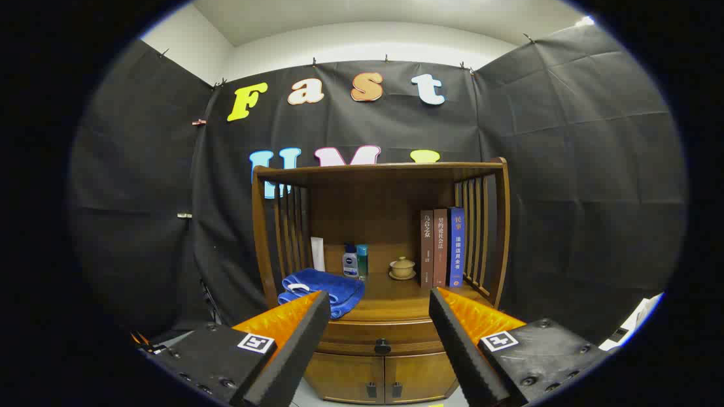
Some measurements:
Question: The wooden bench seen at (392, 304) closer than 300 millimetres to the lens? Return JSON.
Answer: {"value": false}

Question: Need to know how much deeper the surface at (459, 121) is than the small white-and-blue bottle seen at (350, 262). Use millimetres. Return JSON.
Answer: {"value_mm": 336}

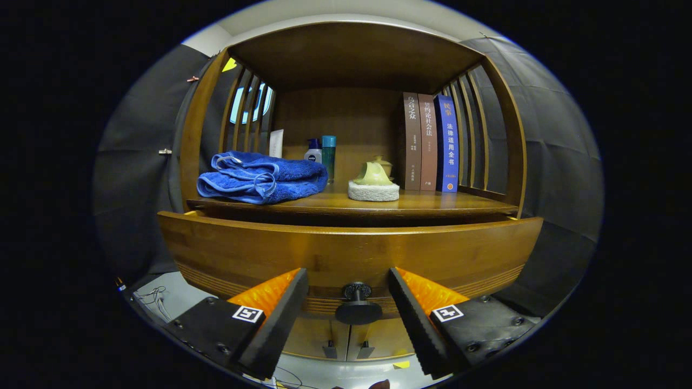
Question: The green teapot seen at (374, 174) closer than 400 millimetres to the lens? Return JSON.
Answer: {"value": true}

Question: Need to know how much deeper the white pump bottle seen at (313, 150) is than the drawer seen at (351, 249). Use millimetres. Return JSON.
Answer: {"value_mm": 334}

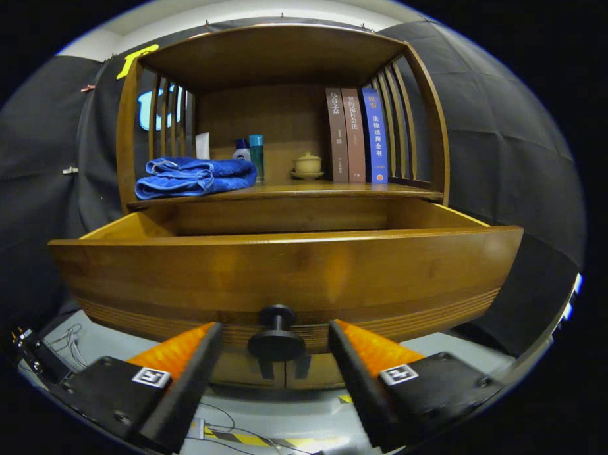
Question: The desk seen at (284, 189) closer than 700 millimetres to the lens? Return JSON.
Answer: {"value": true}

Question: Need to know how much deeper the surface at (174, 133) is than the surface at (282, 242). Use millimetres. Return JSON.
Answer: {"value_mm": 284}

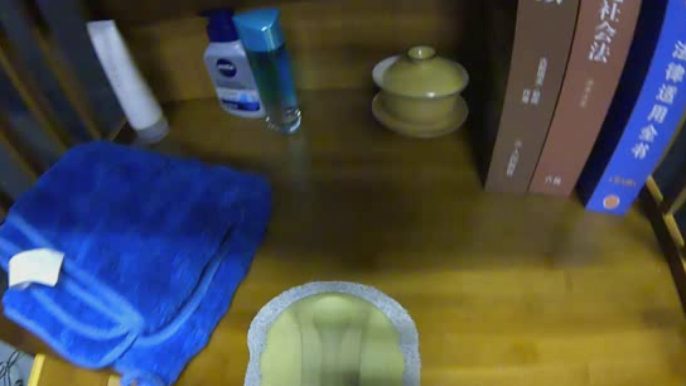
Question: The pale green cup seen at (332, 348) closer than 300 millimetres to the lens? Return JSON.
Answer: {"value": true}

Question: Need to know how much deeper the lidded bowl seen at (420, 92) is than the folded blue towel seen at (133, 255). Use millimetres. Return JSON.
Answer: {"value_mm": 89}

